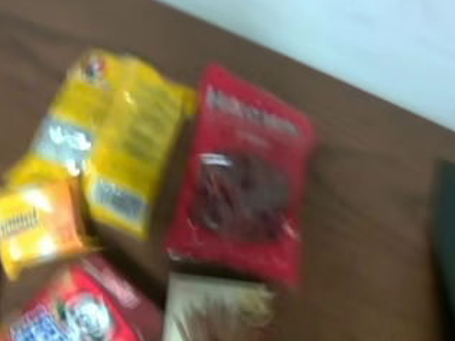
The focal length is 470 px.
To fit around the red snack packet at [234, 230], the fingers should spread 9.5 centimetres.
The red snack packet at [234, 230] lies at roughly 36.6 centimetres from the camera.
